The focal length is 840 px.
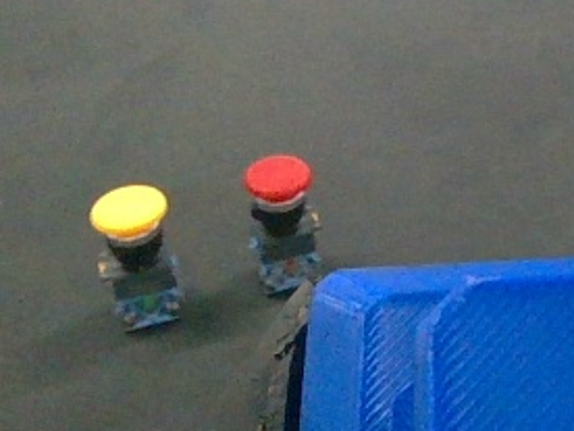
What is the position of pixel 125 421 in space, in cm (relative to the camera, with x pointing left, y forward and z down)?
(7.8, 45.9, 10.2)

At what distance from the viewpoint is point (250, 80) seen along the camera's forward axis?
76.3cm

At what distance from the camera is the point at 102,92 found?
76.2 centimetres

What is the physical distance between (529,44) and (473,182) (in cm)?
25.5

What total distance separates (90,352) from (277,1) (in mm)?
518

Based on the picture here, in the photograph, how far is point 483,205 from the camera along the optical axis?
1.903ft

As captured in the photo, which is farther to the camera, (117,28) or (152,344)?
(117,28)

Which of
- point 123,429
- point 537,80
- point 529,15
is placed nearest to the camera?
point 123,429

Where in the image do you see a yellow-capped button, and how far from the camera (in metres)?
(136, 257), 0.482 metres

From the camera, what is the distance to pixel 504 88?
720 millimetres

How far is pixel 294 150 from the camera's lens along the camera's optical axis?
65.8cm

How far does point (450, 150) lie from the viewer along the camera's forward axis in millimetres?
642

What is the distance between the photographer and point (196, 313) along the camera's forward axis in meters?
0.516

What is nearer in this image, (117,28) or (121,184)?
(121,184)

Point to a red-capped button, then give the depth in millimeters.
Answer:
(281, 221), 493 millimeters

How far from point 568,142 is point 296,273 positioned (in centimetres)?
26.3

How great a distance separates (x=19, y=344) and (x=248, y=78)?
33.7cm

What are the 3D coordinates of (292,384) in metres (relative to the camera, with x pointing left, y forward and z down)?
(-0.001, 0.079, 0.015)

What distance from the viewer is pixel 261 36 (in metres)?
0.840
